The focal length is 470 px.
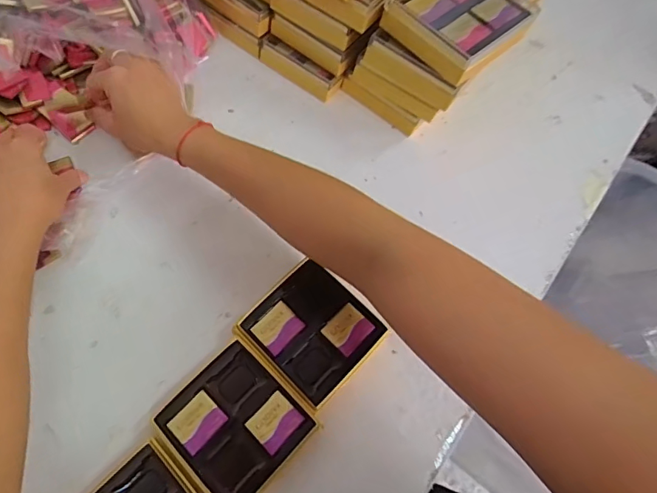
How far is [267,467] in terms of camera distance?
373 millimetres

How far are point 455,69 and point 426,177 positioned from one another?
0.423 feet

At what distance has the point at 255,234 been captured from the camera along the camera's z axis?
0.47 meters

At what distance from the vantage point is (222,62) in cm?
54.2

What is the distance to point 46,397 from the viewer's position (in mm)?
368

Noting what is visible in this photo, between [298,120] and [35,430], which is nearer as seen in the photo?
[35,430]

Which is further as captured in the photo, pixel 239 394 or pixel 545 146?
pixel 545 146

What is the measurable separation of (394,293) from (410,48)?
24.9 cm

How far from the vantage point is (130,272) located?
42.9 cm

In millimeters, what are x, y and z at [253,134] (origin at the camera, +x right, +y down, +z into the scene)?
(-87, -126, 517)

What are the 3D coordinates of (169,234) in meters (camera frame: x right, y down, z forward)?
(-0.161, -0.012, 0.454)

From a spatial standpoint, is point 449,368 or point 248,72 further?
point 248,72

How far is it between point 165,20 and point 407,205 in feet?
1.10

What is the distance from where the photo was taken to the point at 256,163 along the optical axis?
38.9cm

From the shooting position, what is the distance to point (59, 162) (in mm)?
453

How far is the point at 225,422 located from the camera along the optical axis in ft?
1.23

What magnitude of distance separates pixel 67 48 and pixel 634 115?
65.9 cm

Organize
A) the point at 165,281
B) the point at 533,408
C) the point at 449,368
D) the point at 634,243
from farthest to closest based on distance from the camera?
the point at 634,243
the point at 165,281
the point at 449,368
the point at 533,408

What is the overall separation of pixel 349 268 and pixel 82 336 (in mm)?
244

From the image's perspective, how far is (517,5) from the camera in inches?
18.54

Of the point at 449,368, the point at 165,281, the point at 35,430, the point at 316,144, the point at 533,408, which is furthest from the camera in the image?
the point at 316,144

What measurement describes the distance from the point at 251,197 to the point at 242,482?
0.22 meters

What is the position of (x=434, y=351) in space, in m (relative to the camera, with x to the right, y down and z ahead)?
(0.064, 0.065, 0.324)
